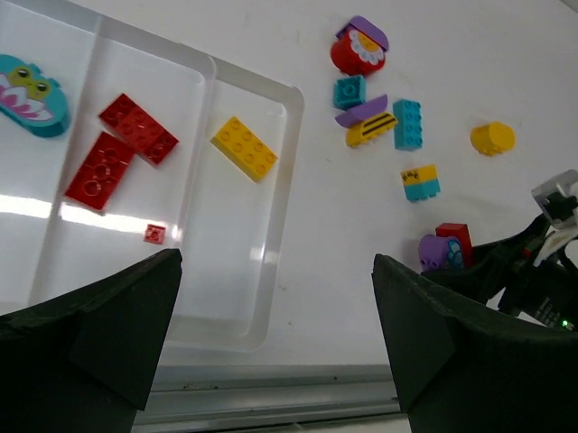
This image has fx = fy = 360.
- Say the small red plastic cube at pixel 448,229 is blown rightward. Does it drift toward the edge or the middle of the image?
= the edge
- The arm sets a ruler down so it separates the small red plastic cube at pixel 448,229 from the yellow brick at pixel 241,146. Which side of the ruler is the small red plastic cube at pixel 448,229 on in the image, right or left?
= right
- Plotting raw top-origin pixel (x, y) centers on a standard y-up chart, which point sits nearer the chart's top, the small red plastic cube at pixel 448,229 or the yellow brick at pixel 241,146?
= the small red plastic cube
